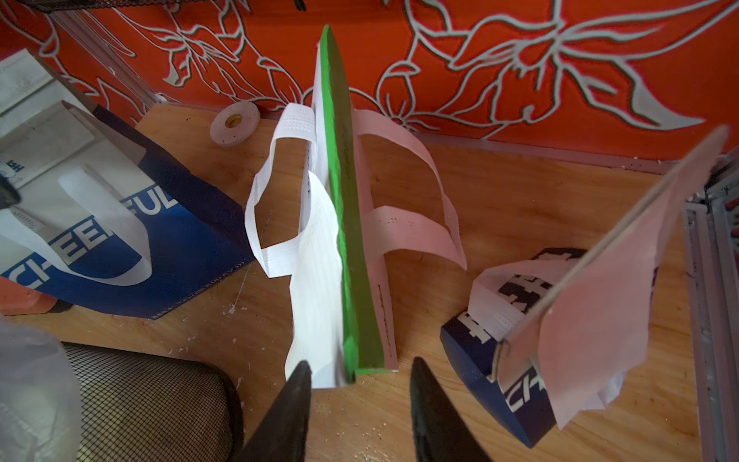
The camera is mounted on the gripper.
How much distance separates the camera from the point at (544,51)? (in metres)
0.317
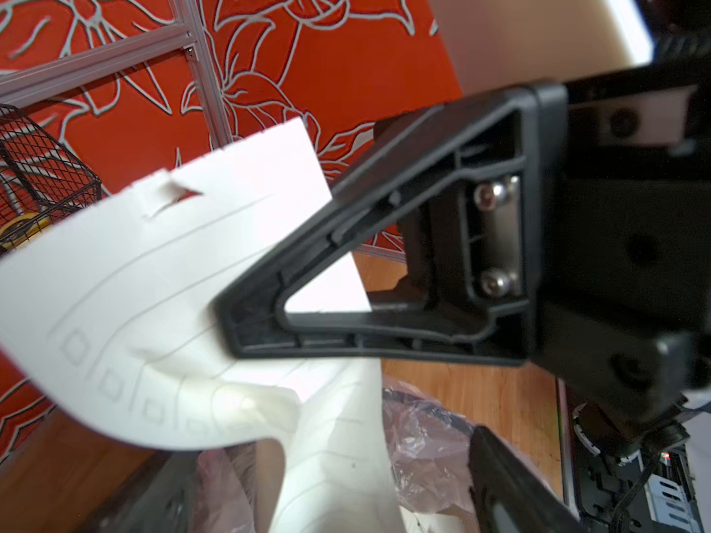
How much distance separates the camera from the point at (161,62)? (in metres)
0.569
